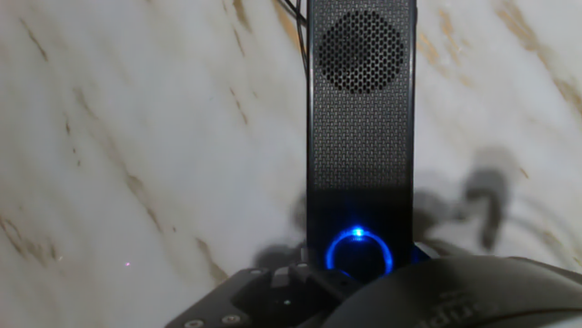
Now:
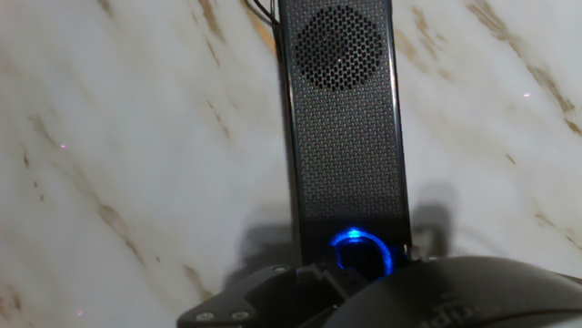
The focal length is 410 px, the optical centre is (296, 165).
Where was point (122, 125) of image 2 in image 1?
[152, 104]
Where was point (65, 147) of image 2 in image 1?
[101, 119]
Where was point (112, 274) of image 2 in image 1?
[134, 237]
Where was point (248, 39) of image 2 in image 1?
[273, 31]
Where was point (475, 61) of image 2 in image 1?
[498, 69]
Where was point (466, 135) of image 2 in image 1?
[480, 143]
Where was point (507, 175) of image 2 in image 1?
[517, 188]
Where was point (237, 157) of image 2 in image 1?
[253, 143]
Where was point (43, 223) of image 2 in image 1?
[78, 185]
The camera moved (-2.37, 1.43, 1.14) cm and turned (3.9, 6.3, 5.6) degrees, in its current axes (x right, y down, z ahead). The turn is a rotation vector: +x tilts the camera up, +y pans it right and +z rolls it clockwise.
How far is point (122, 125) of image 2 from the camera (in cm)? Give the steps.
Same point in image 1: (152, 104)
Lens distortion: small
Corrected for the turn = (152, 104) rotated by (-3.9, -6.3, -5.6) degrees = (96, 147)
Shift in x = 96 - 122 = -26 px
Pixels from centre = 96 - 296 = -200 px
Depth = (focal length * move right - pixels from centre * move ahead) / shift = (410 * (-2.37) - (-200) * 1.14) / (-26) = (-971.7 - (-228)) / (-26) = -743.7 / (-26) = 28.6 cm
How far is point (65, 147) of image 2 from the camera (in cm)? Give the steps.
Same point in image 1: (101, 119)
Lens distortion: small
Corrected for the turn = (101, 119) rotated by (-3.9, -6.3, -5.6) degrees = (41, 168)
Shift in x = 41 - 65 = -24 px
Pixels from centre = 41 - 296 = -255 px
Depth = (focal length * move right - pixels from centre * move ahead) / shift = (410 * (-2.37) - (-255) * 1.14) / (-24) = (-971.7 - (-290.7)) / (-24) = -681 / (-24) = 28.4 cm
